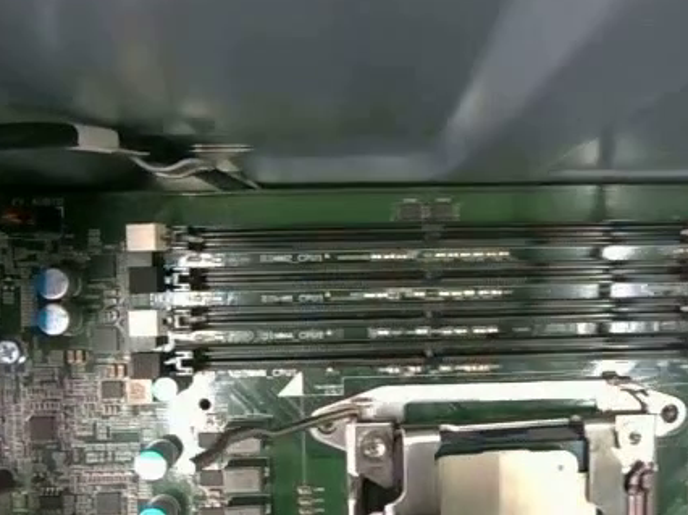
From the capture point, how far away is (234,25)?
8.3cm

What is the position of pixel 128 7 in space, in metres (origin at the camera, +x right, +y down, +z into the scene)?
(-0.025, -0.029, 0.078)

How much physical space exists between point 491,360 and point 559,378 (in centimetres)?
1.9

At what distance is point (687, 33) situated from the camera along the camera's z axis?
0.242ft

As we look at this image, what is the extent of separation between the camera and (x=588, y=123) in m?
0.116

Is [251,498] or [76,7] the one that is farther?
[251,498]

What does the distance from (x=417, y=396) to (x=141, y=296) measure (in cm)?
7.5

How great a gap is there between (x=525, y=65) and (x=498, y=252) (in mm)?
87

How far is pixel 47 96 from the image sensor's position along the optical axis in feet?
0.362

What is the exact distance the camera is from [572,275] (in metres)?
0.170

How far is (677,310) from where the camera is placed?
167 mm

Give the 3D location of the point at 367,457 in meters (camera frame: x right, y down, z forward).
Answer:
(0.006, 0.053, 0.167)

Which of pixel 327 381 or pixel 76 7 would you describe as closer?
pixel 76 7

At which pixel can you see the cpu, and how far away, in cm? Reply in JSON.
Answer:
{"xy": [525, 498], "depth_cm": 16.2}

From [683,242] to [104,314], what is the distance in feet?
0.516

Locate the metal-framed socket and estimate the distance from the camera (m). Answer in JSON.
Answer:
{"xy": [637, 494], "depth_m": 0.164}

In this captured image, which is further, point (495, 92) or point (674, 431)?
point (674, 431)

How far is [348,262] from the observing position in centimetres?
17.2

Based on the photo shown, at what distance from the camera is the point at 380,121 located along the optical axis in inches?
4.90
